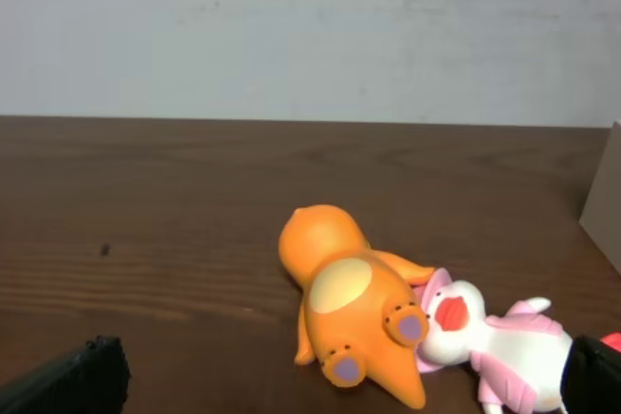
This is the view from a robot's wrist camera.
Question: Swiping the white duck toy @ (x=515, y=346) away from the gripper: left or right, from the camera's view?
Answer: right

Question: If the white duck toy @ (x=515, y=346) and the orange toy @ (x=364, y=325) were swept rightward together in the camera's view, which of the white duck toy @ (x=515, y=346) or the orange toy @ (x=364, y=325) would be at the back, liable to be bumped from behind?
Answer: the orange toy

